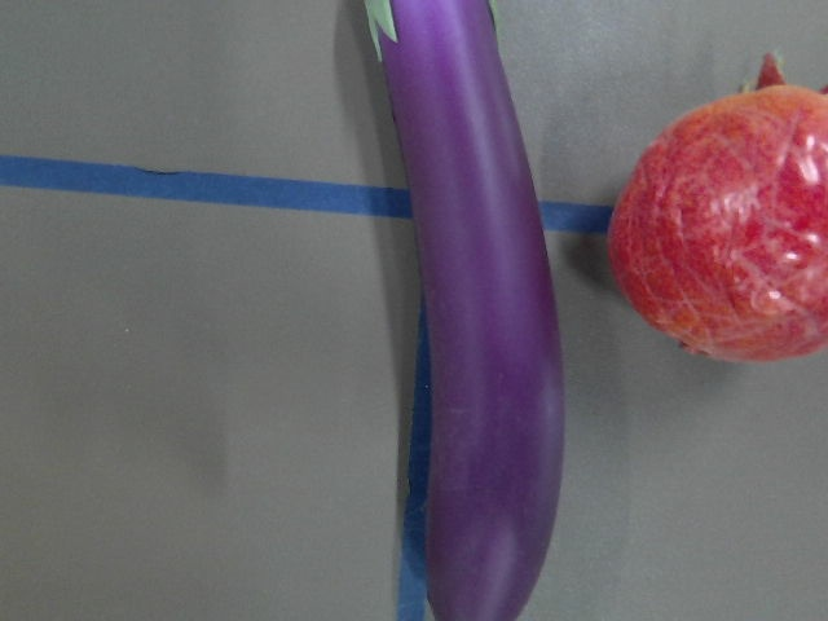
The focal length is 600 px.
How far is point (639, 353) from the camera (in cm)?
21.3
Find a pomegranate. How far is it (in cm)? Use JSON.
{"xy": [719, 223], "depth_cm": 14.9}
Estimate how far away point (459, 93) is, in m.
0.175
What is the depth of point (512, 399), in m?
0.175
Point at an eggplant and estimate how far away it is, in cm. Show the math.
Location: (496, 459)
Opposite edges: (425, 311), (554, 298)
Size in pixels = sqrt((554 - 425)^2 + (311 - 298)^2) = 130 px
Real size ≈ 3.9 cm
Distance from the camera = focal length * real size / size in pixels = 600 * 3.9 / 130 = 18.0 cm
